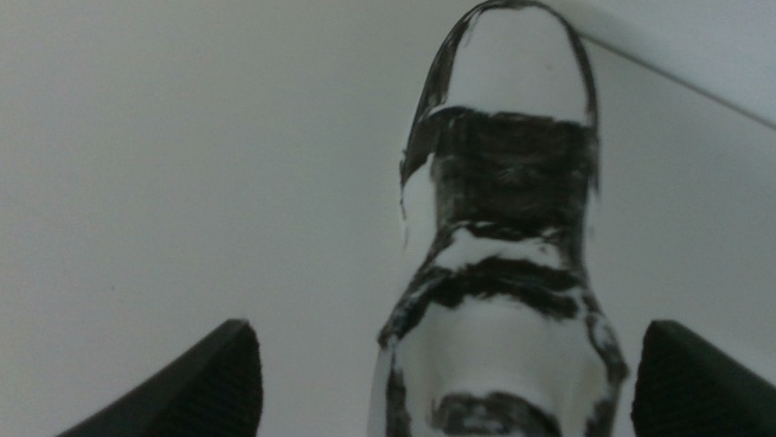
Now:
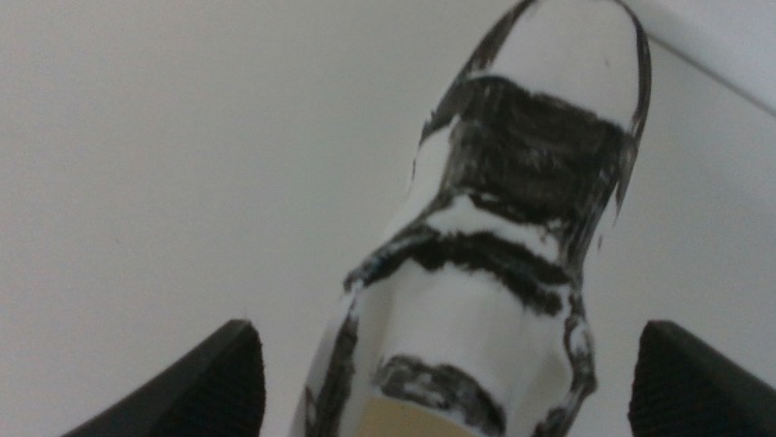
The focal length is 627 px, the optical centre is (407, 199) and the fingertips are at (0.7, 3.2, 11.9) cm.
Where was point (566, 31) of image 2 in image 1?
[505, 48]
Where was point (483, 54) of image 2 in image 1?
[436, 89]
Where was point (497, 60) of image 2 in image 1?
[450, 91]
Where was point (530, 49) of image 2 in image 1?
[477, 73]
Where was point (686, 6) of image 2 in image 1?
[611, 4]
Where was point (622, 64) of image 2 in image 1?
[563, 66]
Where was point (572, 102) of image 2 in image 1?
[529, 113]
